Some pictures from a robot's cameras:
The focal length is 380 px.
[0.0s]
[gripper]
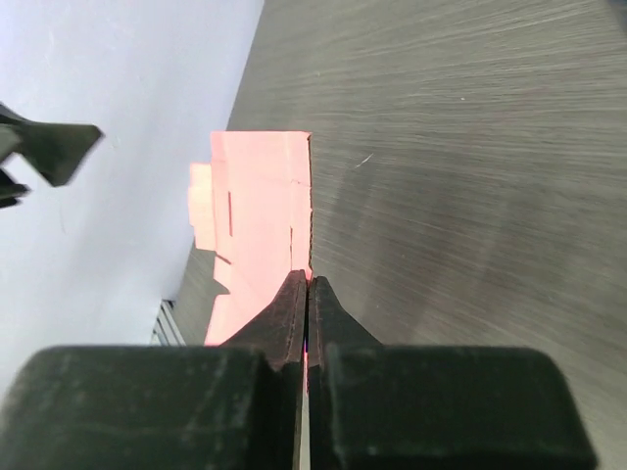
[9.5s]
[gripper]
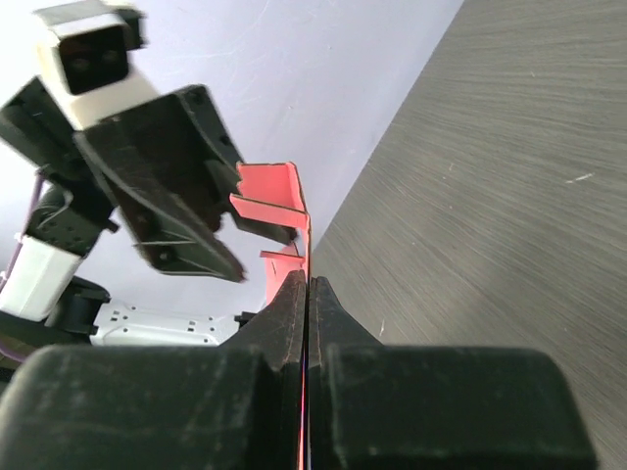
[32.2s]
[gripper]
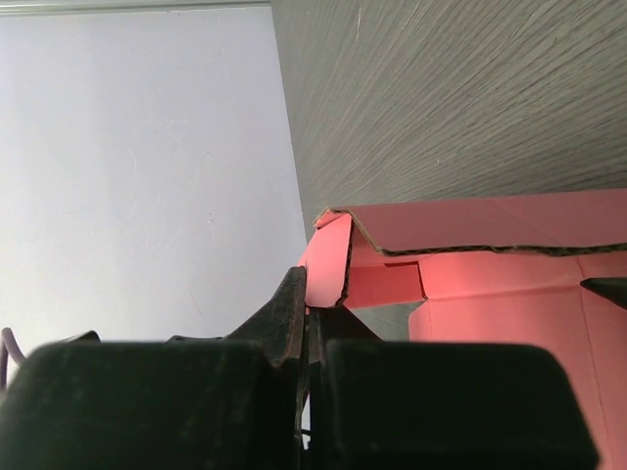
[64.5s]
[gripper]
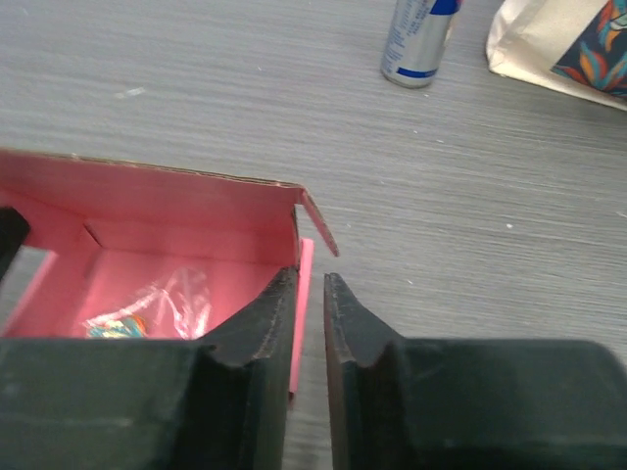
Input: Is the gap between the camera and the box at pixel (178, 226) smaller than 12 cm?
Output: no
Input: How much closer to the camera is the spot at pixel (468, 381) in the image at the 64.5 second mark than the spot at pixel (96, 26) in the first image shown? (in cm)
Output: 59.5 cm
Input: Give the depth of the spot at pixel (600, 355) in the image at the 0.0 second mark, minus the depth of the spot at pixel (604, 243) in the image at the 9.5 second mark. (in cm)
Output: -11.9 cm
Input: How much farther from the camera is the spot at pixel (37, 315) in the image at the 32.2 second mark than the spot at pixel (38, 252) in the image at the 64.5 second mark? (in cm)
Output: 44.8 cm
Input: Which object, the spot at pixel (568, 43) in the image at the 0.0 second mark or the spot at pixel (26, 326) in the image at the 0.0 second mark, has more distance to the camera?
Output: the spot at pixel (26, 326) in the image at the 0.0 second mark
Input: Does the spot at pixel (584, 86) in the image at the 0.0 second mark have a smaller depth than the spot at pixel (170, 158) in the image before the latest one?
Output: yes
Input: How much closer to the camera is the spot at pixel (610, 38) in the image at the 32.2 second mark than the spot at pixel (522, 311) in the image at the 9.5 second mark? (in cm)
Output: 25.8 cm
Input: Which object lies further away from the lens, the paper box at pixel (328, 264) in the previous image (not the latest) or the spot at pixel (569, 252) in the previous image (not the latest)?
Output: the paper box at pixel (328, 264) in the previous image (not the latest)
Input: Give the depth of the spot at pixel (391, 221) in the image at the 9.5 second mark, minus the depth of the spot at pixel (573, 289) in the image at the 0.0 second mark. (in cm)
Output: 38.8 cm
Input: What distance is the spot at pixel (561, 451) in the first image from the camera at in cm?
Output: approx. 2.9 cm
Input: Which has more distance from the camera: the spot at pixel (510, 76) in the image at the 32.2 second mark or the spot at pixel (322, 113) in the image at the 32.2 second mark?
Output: the spot at pixel (322, 113) in the image at the 32.2 second mark
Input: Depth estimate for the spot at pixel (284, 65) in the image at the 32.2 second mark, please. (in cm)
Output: approx. 65.7 cm
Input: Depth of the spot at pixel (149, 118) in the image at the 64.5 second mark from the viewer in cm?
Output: approx. 29.6 cm
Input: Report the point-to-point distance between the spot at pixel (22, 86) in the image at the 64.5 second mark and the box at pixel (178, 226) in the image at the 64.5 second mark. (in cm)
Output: approx. 23.8 cm
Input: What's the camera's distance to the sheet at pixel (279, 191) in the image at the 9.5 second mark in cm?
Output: approx. 16.1 cm
